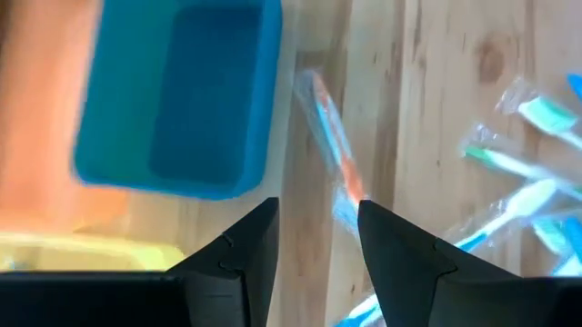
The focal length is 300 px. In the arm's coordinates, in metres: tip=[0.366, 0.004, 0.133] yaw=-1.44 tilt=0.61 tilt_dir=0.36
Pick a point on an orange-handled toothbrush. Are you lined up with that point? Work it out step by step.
Orange-handled toothbrush: pixel (332, 136)
Where the gripper would land if lowered vertically: (332, 229)
Gap right in the picture ≈ 0.003 m
Gap up in the picture ≈ 0.071 m
Picture right, in the arm's axes = (cos(yaw), sin(yaw)) = (cos(-1.44), sin(-1.44)) = (0.130, -0.991)
Picture up, in the arm's axes = (-sin(yaw), cos(yaw)) = (0.991, 0.130)
Move = gap right · picture right + gap up · picture up = 0.003 · (0.130, -0.991) + 0.071 · (0.991, 0.130) = (0.071, 0.006) m
Goal = tip + move = (0.366, 0.004) + (0.071, 0.006) = (0.437, 0.010) m
Distance to move = √(0.071² + 0.006²) = 0.071 m
Lined up (within 0.02 m)? 0.071 ≥ 0.02, so no
